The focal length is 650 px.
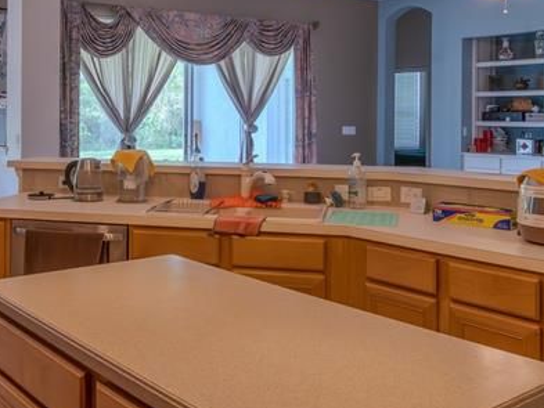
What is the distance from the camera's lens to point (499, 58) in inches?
313

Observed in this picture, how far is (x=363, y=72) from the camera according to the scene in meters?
8.47

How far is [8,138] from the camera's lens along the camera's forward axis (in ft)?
15.7

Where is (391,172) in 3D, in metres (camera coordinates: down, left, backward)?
(-0.19, -0.59, -3.54)

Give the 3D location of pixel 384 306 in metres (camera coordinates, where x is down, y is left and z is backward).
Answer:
(0.40, -0.43, -2.87)

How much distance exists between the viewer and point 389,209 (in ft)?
11.2

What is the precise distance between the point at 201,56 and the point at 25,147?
8.64 ft

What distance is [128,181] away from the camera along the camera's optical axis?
3.42 meters

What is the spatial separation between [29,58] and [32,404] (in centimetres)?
362

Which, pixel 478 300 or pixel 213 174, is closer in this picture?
pixel 478 300

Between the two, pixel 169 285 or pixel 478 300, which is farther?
pixel 478 300

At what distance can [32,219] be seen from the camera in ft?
10.1

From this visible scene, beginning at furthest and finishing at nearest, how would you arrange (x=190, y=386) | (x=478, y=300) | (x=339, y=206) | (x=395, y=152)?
(x=395, y=152) → (x=339, y=206) → (x=478, y=300) → (x=190, y=386)

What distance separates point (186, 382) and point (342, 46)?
7415 mm

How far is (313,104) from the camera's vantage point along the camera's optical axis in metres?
7.80

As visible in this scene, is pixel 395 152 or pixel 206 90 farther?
pixel 395 152

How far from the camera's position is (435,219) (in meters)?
3.11

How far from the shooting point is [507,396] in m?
1.24

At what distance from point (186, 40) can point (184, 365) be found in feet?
18.8

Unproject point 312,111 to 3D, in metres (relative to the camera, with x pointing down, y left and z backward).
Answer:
(-1.12, -0.44, -7.79)

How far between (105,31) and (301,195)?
3300mm

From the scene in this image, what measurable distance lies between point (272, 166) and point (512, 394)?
2.52 metres

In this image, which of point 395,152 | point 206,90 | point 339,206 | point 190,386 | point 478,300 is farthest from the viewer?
point 395,152
